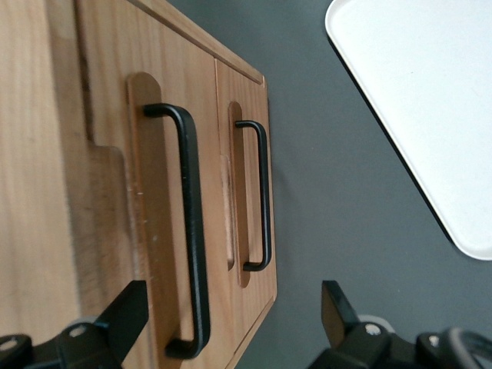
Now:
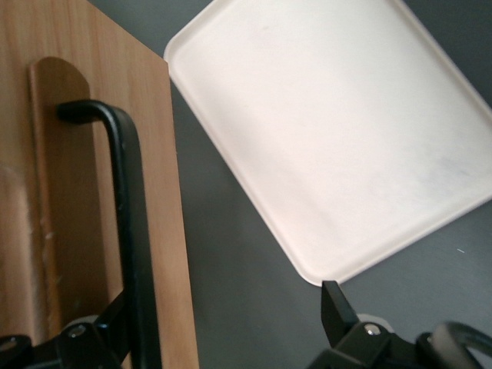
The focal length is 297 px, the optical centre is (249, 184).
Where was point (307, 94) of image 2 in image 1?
[490, 60]
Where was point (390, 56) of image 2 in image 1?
out of view
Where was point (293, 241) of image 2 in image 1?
[450, 213]
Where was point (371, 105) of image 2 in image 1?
out of view
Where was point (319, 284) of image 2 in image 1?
[475, 257]
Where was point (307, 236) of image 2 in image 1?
[468, 209]
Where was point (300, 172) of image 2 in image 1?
[469, 144]
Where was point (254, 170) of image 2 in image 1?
[414, 139]
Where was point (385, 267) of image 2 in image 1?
out of view
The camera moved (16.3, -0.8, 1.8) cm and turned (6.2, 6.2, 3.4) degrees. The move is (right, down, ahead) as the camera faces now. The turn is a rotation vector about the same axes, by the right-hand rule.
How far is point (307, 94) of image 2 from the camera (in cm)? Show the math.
In image 1: (490, 60)
Lens distortion: small
With the camera's turn undone = (490, 60) rotated by (-6.2, -6.2, -3.4) degrees = (427, 92)
Parallax in x = 427 - 307 = 120 px
Pixels from centre = 427 - 249 = 178 px
Depth = (focal length · move right - pixels from centre · move ahead) / parallax = (297 · 16.3 - 178 · 1.8) / 120 = (4841.1 - 320.4) / 120 = 4520.7 / 120 = 37.7 cm
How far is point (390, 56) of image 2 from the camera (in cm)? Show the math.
In image 1: out of view, so can't triangulate
Depth ≈ 34.6 cm
